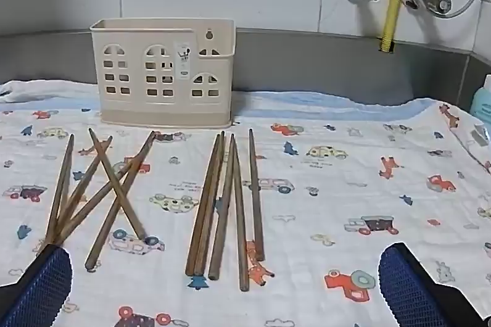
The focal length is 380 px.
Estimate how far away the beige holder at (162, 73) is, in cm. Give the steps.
Actual size ≈ 18.9 cm
Edges: (96, 72), (231, 73)
Size in pixels = √((231 - 96)² + (73 - 72)²) = 135 px
Distance = focal length × actual size / size in pixels = 380 × 18.9 / 135 = 53.2 cm
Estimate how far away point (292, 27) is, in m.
0.610
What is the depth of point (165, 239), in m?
0.345
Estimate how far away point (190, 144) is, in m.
0.494
